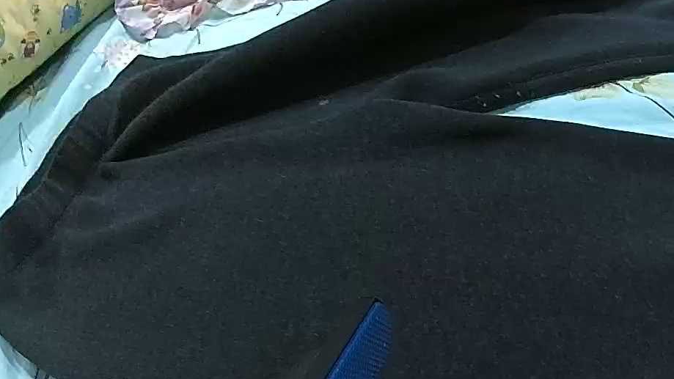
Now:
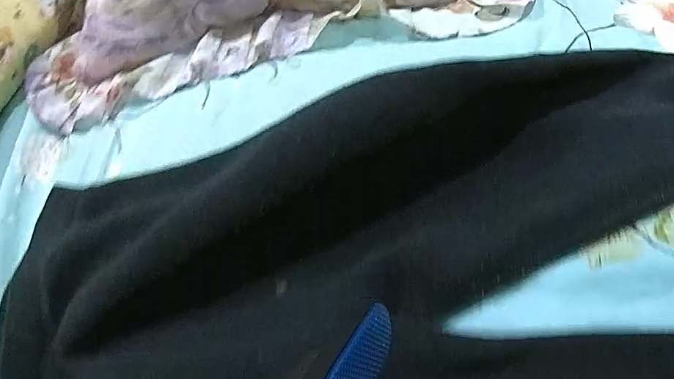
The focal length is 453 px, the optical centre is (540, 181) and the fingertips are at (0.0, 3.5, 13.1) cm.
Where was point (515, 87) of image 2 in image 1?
out of view
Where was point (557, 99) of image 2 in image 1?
[561, 8]
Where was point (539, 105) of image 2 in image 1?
[546, 10]
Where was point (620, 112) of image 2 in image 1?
[612, 18]
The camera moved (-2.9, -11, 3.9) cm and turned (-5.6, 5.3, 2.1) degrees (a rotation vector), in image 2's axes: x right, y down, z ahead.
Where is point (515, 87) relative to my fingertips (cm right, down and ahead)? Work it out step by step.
Same point in image 1: out of view, so can't triangulate
Depth ≈ 22.4 cm
Right of the camera = (x − centre x) × depth ÷ focal length = (515 − 540) × 22.4 ÷ 453 = -1.2 cm
Down from the camera = (y − centre y) × depth ÷ focal length = (87 − 181) × 22.4 ÷ 453 = -4.6 cm
From the fingertips = (right, down, depth) − fingertips = (-1.2, -4.6, 22.4) − (0.0, 3.5, 13.1) = (-1.2, -8.1, 9.3) cm
Is that point where the fingertips would close? no
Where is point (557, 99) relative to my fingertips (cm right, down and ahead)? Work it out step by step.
Same point in image 1: (561, 8)
Lens distortion: too large to triangulate
Depth ≈ 25.5 cm
Right of the camera = (x − centre x) × depth ÷ focal length = (557 − 540) × 25.5 ÷ 453 = 1.0 cm
Down from the camera = (y − centre y) × depth ÷ focal length = (99 − 181) × 25.5 ÷ 453 = -4.6 cm
From the fingertips = (right, down, depth) − fingertips = (1.0, -4.6, 25.5) − (0.0, 3.5, 13.1) = (1.0, -8.1, 12.4) cm
Is that point where the fingertips would close? no
